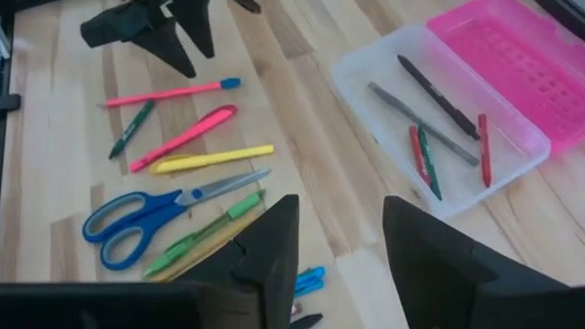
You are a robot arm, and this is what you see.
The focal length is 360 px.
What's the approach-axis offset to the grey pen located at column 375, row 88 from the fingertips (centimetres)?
33.7 centimetres

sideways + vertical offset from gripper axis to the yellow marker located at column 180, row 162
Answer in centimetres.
15.2 centimetres to the left; 9.8 centimetres down

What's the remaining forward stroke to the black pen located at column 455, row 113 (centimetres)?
29.4 centimetres

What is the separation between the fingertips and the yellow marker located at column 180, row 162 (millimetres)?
326 millimetres

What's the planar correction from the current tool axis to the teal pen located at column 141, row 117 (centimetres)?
21.5 centimetres to the left; 6.4 centimetres down

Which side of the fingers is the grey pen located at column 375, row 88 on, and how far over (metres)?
0.070 metres to the right

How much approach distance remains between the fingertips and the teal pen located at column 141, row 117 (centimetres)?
32.9 centimetres

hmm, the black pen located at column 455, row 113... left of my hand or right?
right

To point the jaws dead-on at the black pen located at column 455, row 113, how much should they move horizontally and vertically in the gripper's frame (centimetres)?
15.4 centimetres to the right; 4.9 centimetres down

